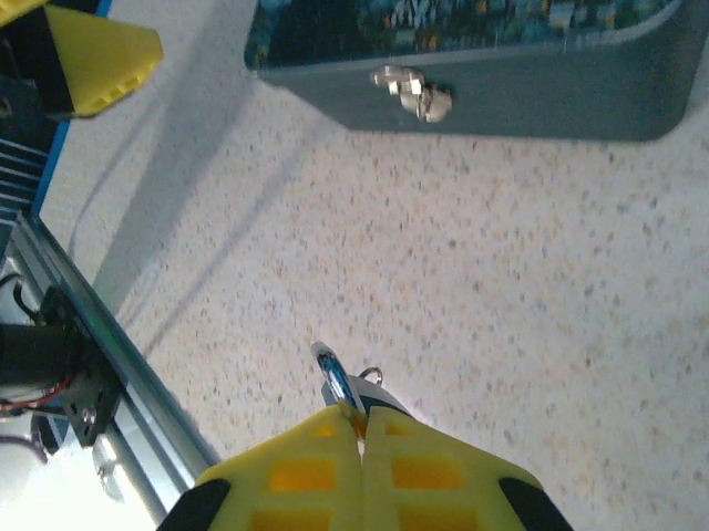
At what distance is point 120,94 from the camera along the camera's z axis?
0.262 meters

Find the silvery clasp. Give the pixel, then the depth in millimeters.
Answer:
(412,91), 165 millimeters

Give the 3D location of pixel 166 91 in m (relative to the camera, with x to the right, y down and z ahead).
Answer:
(-0.179, -0.169, 0.406)

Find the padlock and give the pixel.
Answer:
[331,374]

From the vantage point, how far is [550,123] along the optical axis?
0.551ft

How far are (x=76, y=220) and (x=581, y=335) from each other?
0.523 metres

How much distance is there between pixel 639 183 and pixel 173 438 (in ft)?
1.074

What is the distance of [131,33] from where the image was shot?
0.248 meters

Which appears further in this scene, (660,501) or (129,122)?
(129,122)

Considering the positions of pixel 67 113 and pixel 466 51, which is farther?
pixel 67 113

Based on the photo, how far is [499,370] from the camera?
0.185 m

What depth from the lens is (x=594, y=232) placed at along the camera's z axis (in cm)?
17.1

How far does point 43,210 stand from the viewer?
560mm

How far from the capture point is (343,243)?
0.810 feet

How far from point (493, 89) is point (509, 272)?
7.7cm

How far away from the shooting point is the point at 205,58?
37.3cm

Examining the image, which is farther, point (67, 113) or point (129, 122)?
point (129, 122)

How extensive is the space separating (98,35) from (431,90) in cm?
20.4

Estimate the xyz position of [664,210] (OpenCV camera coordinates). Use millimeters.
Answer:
(113, -22, 158)
